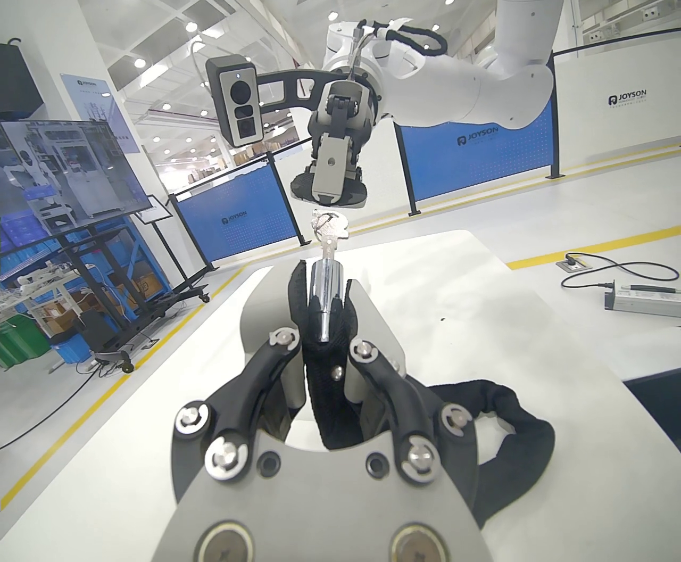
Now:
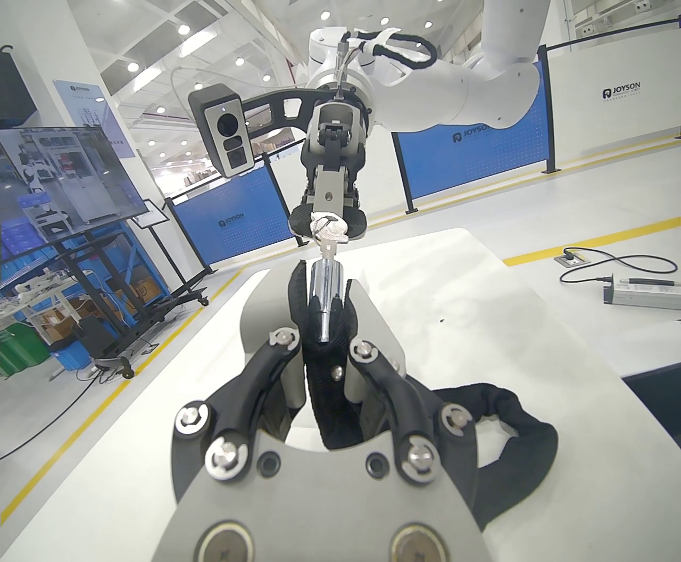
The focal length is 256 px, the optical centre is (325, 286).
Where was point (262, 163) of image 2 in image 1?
[266, 161]
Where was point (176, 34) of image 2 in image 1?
[184, 32]
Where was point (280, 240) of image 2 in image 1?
[282, 239]
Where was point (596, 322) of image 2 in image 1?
[596, 327]
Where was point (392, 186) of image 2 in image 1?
[395, 189]
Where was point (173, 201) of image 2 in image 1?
[177, 197]
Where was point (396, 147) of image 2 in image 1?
[401, 150]
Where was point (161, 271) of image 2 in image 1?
[163, 267]
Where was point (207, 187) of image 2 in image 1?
[211, 184]
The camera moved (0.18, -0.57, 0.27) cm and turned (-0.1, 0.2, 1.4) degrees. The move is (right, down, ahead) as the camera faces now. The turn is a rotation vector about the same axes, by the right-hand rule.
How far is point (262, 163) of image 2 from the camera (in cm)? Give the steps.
Same point in image 1: (266, 161)
Lens distortion: small
Without the rotation = (266, 161) rotated by (0.1, -0.2, -1.4) degrees = (262, 162)
Disparity in y = 162 − 163 = -1 px, too small to triangulate
Depth by eye ≈ 300.6 cm
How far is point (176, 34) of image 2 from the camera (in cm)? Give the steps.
Same point in image 1: (184, 32)
Lens distortion: too large to triangulate
Depth by eye ≈ 312.7 cm
